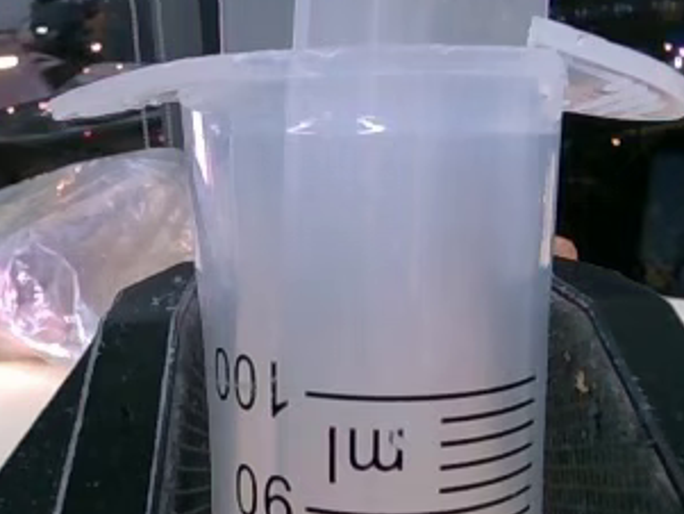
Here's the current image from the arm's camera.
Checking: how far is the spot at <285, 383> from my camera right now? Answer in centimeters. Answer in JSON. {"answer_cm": 7.6}
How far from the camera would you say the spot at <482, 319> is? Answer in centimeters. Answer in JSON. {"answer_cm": 7.6}
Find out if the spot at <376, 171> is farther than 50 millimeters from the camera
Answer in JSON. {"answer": true}
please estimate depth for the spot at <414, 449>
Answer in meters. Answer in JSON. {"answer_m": 0.075}
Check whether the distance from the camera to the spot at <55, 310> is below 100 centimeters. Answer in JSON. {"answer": true}
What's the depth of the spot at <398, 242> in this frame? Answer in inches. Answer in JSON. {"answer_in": 2.9}
